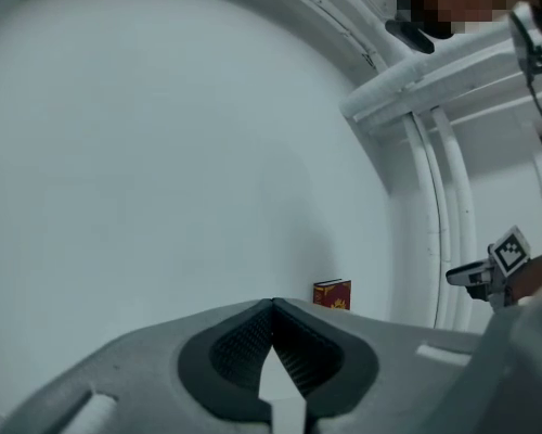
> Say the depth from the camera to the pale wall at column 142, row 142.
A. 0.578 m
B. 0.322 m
B. 0.322 m
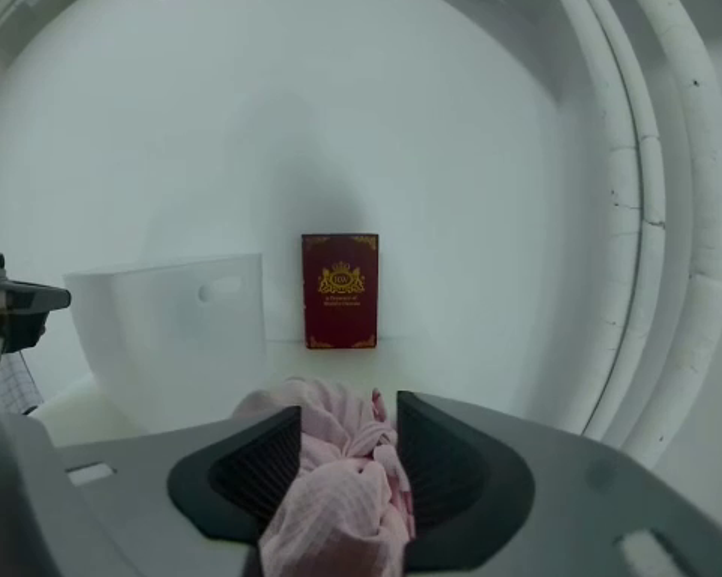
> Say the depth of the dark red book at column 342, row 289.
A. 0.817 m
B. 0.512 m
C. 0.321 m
B. 0.512 m
